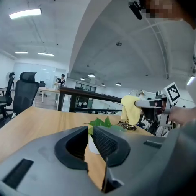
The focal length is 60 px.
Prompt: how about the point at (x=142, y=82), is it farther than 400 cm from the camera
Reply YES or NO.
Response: YES

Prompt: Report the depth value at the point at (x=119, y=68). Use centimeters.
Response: Looks like 452.1 cm.

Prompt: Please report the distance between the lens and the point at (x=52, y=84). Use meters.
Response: 3.668 m, roughly.

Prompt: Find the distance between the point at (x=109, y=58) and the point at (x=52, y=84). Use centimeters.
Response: That's roughly 464.2 cm.

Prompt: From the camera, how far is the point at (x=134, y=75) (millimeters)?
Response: It's about 4980 mm away.

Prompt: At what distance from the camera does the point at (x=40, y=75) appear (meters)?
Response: It's roughly 2.949 m from the lens.

